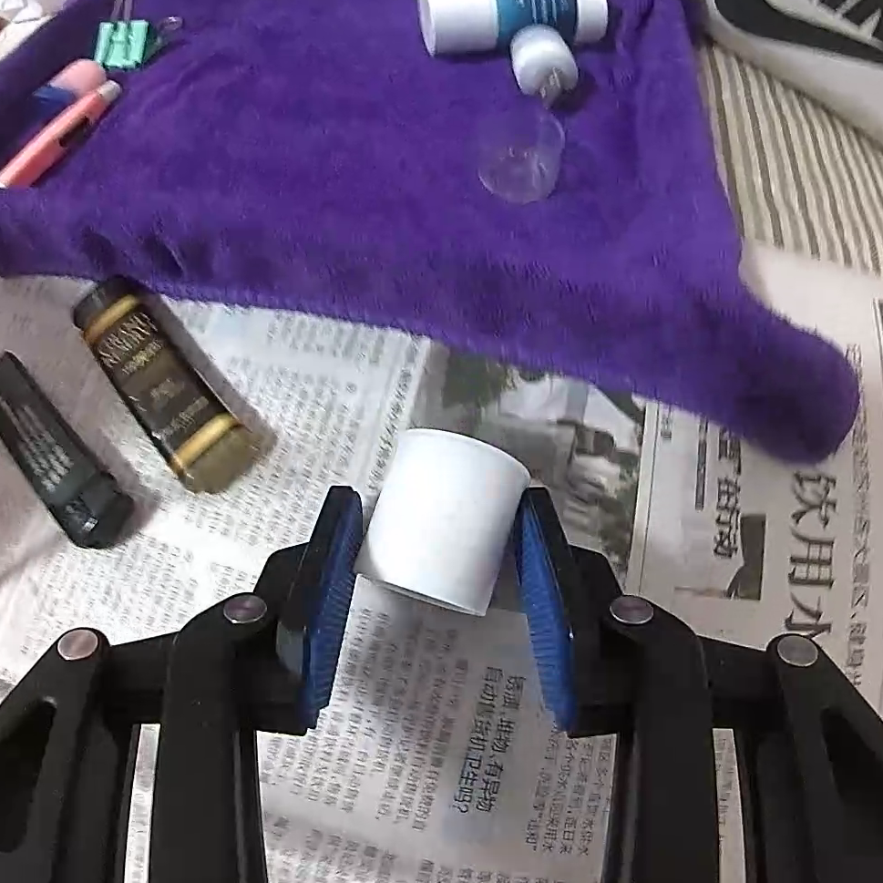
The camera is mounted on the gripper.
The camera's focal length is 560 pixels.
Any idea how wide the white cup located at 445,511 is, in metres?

about 0.026 m

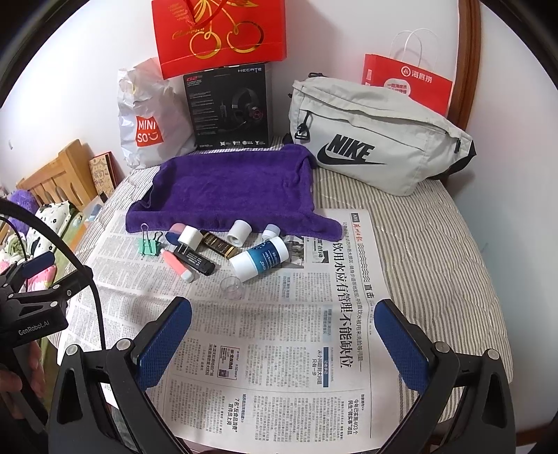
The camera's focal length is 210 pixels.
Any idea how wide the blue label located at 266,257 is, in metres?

about 0.033 m

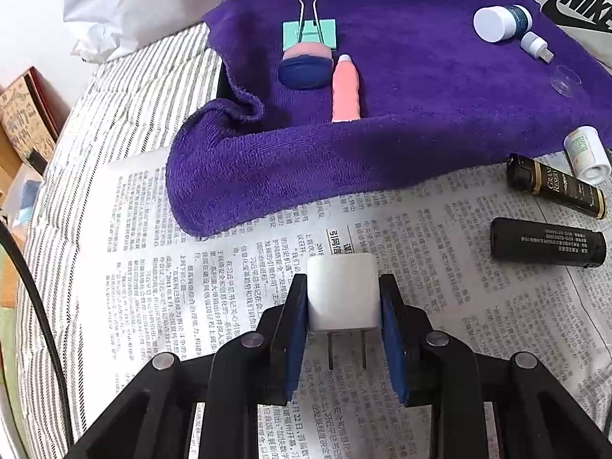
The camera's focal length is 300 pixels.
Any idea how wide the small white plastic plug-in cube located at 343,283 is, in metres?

about 0.025 m

